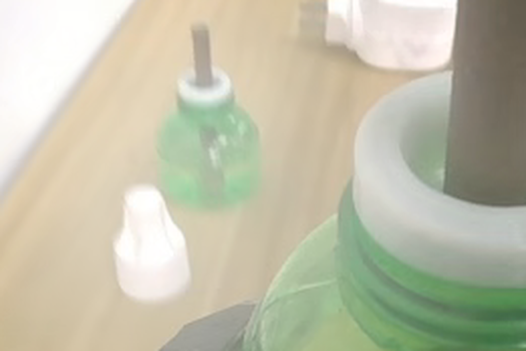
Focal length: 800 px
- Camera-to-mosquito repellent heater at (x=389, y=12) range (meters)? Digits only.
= 0.414
